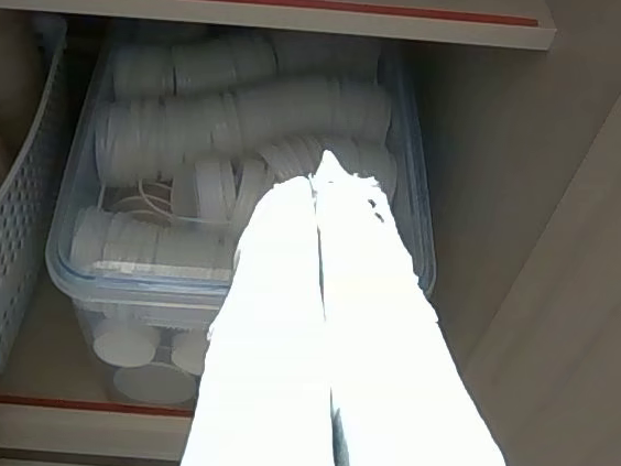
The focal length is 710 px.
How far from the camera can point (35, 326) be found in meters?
0.714

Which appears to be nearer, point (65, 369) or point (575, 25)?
point (575, 25)

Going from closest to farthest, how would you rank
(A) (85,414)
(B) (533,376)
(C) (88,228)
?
(B) (533,376) → (C) (88,228) → (A) (85,414)

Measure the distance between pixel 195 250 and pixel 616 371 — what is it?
0.320 meters

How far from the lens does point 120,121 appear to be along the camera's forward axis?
644 millimetres

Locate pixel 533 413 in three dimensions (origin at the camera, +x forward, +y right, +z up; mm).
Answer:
(443, 136, -111)

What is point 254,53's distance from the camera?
28.57 inches

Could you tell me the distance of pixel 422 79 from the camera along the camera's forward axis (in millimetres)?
709

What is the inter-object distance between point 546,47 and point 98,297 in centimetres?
35.3

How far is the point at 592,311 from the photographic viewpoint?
38.0 centimetres

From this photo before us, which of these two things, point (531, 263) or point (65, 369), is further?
point (65, 369)

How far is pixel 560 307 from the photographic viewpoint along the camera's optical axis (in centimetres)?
41.1

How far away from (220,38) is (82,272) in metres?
0.322

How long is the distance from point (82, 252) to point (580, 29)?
0.377m

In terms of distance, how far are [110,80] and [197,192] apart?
163mm

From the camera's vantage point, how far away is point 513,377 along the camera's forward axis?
0.472m

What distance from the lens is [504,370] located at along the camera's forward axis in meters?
0.488

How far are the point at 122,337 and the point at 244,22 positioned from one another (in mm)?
307

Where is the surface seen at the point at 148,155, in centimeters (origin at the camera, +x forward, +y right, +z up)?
(64.4, -15.1, 7.0)

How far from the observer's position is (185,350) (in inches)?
24.63

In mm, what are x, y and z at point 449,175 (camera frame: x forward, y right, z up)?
(615, 117, 48)

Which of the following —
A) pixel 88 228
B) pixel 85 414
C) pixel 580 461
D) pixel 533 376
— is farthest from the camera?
pixel 85 414

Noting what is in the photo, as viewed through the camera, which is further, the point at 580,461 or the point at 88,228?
the point at 88,228
